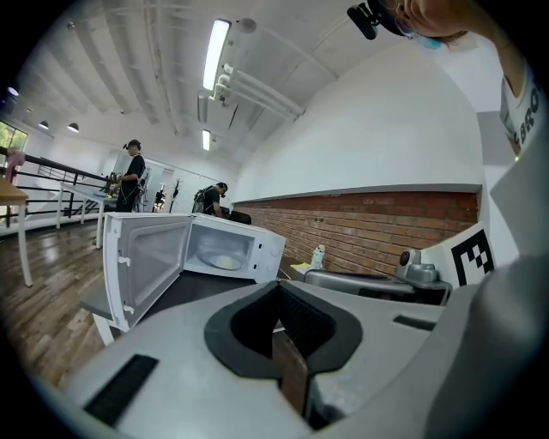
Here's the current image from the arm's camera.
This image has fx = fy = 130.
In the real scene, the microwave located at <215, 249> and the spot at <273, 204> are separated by 1.4 metres, point to point.
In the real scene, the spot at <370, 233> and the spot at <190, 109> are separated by 4.5 metres, point to point.
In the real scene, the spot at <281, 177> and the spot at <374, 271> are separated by 1.5 metres, point to point.
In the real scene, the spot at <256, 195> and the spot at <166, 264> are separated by 2.2 metres, point to point.
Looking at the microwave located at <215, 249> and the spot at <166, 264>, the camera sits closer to the spot at <166, 264>.
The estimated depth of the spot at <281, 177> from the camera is 1.7 metres.
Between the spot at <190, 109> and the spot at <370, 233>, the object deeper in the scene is the spot at <190, 109>.
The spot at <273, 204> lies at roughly 2.0 metres from the camera.
